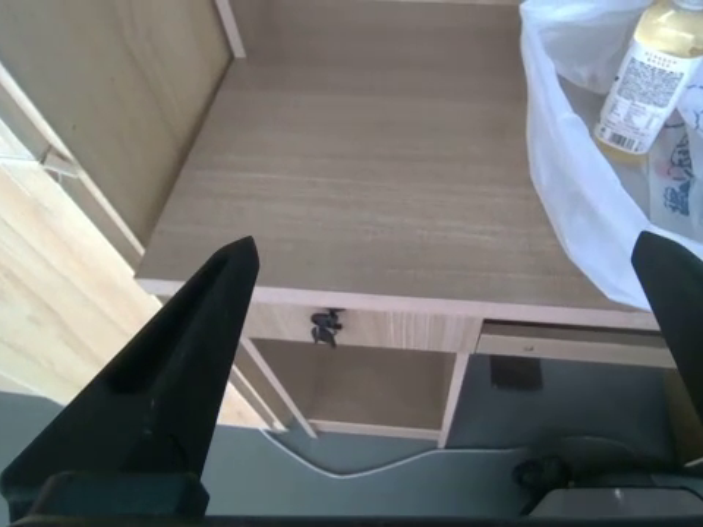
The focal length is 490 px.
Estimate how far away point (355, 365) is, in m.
1.009
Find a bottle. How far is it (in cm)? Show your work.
Position in the image: (677, 30)
Edge pixels: (623, 63), (685, 89)
Apparent size = sqrt((685 - 623)^2 + (89 - 63)^2) = 67 px
True size: about 5.8 cm
Depth = focal length * true size / apparent size = 490 * 5.8 / 67 = 42.4 cm
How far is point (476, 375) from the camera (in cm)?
112.3
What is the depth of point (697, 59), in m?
0.404
